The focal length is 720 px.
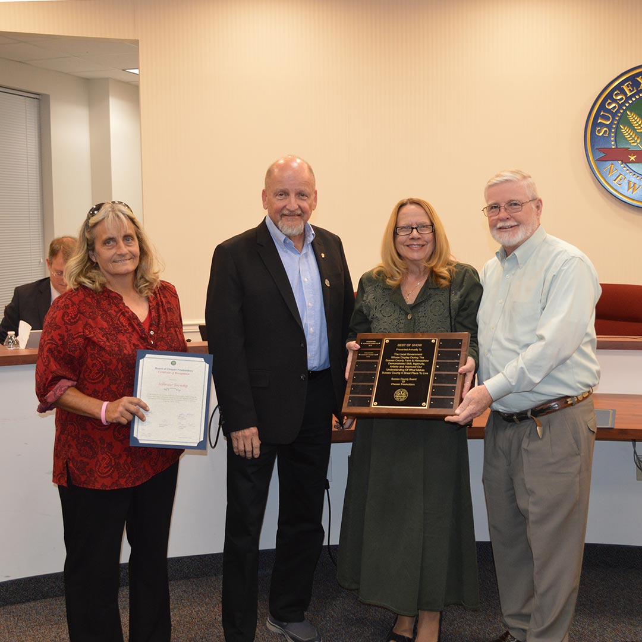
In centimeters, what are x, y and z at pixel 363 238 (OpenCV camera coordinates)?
(31, -60, 530)

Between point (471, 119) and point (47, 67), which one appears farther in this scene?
point (47, 67)

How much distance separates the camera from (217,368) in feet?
8.09

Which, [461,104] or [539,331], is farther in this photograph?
[461,104]

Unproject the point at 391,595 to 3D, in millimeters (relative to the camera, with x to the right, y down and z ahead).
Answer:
(251, 977, 2572)

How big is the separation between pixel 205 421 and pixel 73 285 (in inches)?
22.7

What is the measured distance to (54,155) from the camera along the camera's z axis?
7.35 metres

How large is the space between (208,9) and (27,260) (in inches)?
138

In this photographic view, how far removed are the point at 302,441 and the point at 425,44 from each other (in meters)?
3.55

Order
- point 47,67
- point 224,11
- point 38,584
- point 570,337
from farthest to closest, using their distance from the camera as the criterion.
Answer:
point 47,67 → point 224,11 → point 38,584 → point 570,337

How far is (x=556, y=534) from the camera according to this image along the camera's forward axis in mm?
2398

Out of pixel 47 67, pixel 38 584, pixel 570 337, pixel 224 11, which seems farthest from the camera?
pixel 47 67

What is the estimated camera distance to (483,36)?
5137mm

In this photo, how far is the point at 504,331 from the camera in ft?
7.90

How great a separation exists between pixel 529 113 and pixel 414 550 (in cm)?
371

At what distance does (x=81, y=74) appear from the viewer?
747 centimetres

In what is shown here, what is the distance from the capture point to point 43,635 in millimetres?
2846

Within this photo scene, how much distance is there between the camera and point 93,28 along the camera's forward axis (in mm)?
4863

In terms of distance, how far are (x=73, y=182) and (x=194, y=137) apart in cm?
302

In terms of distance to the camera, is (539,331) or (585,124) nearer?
(539,331)

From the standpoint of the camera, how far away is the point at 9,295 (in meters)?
7.07

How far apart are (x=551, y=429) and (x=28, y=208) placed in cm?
631

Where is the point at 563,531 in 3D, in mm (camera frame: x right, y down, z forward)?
(809, 700, 2406)
